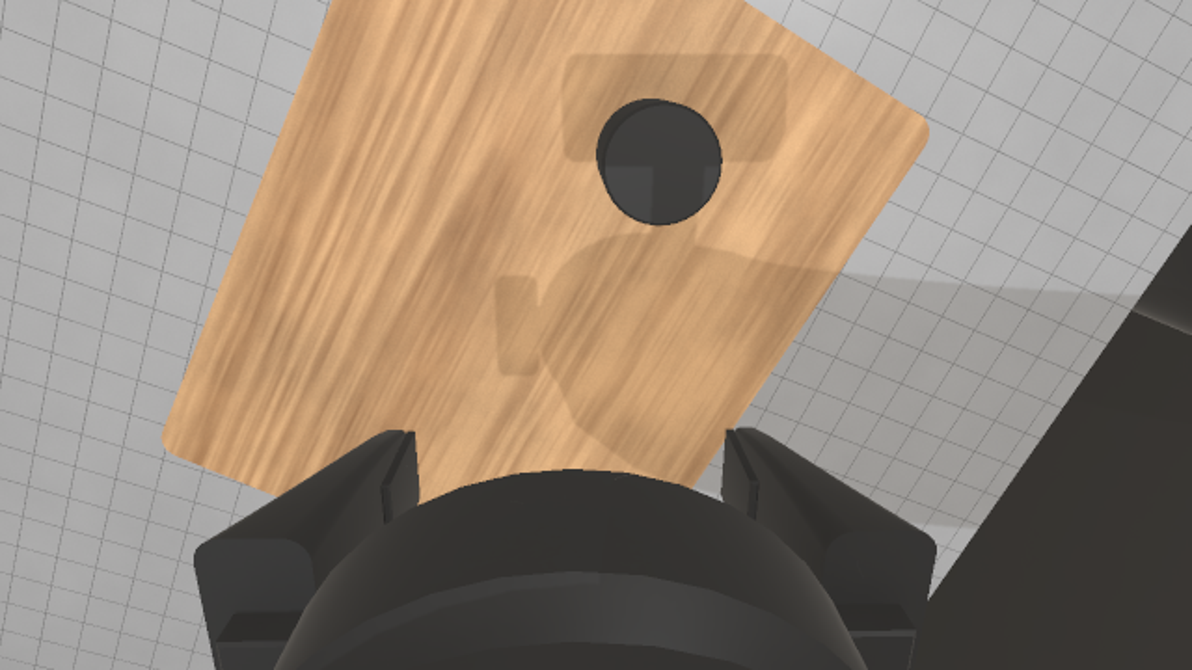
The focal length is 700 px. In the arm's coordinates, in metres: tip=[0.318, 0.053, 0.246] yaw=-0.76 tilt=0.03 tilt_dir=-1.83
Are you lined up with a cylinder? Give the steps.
Cylinder: pixel (658, 160)
Going straight down, the gripper lands at: (565, 267)
Error right in the picture ≈ 0.033 m
Error up in the picture ≈ 0.048 m
Picture right, in the arm's axes = (cos(yaw), sin(yaw)) = (cos(-0.76), sin(-0.76)) = (0.725, -0.689)
Picture up, in the arm's axes = (-sin(yaw), cos(yaw)) = (0.689, 0.725)
Move = error right × picture right + error up × picture up = 0.033 × (0.725, -0.689) + 0.048 × (0.689, 0.725) = (0.057, 0.012) m
Target = tip + move = (0.318, 0.053) + (0.057, 0.012) = (0.375, 0.065) m
Distance to move = √(0.057² + 0.012²) = 0.058 m
Lined up (within 0.02 m)? 0.058 ≥ 0.02, so no
